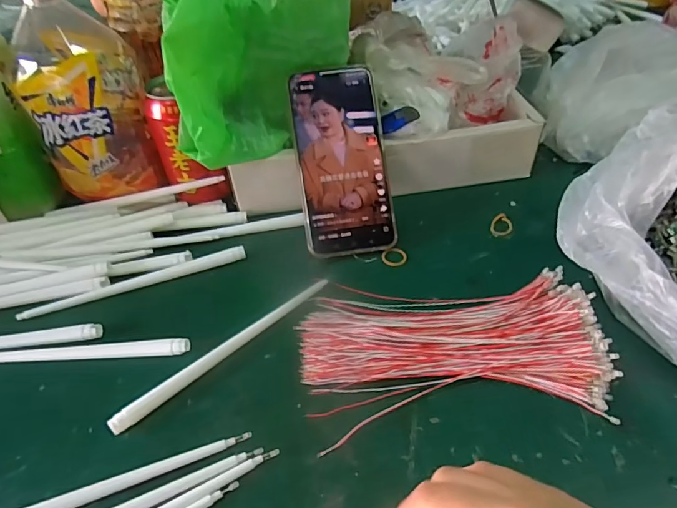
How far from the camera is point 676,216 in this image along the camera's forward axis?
39.1cm

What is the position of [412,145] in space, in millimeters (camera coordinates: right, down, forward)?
(69, -101, 426)

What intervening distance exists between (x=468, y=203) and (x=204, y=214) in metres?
0.258

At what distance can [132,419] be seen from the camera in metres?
0.298

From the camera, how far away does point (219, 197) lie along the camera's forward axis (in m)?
0.468

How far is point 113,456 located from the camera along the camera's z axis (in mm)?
288

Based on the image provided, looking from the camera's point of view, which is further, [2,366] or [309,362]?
[2,366]

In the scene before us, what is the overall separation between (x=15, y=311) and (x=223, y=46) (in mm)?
267

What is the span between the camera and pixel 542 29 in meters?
0.503

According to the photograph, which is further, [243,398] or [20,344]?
[20,344]

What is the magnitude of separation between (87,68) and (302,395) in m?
0.309

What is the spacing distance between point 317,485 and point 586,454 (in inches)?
6.34

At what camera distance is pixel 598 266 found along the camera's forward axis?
0.333 meters

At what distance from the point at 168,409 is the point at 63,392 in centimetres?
7.8

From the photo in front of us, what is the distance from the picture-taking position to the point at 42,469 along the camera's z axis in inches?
11.30

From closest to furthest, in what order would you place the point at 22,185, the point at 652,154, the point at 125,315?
the point at 652,154 → the point at 125,315 → the point at 22,185

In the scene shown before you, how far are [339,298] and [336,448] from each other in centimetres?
12.3

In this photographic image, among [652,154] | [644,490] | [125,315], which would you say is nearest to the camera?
[644,490]

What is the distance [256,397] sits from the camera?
31.1 cm

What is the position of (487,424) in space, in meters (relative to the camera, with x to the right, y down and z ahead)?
(0.094, 0.108, 0.288)

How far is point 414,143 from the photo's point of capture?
0.426 m

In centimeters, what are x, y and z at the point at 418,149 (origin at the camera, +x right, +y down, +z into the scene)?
(7.5, -9.8, 42.9)
